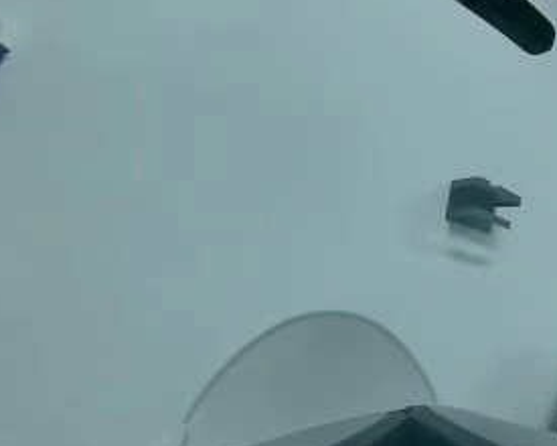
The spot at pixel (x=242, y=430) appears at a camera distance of 253 mm.
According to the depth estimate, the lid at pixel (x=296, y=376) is 275 mm from the camera.
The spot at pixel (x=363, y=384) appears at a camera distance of 286 mm.
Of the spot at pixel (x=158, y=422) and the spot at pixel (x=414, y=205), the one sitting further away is the spot at pixel (x=414, y=205).
